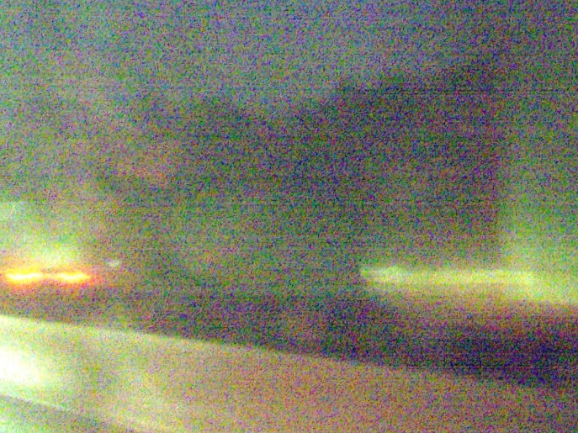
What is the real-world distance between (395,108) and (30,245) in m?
18.5

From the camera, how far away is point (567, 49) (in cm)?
434

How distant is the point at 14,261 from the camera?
41.8m

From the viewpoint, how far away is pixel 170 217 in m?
56.7

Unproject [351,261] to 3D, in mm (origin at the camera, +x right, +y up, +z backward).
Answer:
(3165, -2209, -42218)

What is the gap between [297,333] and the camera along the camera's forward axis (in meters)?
7.91

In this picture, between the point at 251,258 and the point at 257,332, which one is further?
the point at 251,258

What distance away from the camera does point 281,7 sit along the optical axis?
177 cm

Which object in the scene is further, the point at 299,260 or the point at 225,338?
the point at 299,260

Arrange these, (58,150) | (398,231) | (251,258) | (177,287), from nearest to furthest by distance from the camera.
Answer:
(58,150), (177,287), (398,231), (251,258)

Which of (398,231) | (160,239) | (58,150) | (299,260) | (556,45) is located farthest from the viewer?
(160,239)

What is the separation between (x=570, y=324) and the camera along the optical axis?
4237 millimetres

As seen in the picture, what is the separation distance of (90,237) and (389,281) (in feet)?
44.5

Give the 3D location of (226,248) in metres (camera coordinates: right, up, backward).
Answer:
(-3.44, -1.86, -51.55)

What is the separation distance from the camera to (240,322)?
8.64m

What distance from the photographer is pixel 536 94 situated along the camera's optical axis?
4.47 meters

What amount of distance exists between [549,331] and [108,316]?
7407 millimetres

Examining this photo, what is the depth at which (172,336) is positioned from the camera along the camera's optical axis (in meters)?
9.64

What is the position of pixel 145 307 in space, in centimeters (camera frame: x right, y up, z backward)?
(-158, -102, -1023)

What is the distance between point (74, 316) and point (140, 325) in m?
1.79

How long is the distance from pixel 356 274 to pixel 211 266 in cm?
1356

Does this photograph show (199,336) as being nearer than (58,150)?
No

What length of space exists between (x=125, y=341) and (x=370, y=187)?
31.6 metres
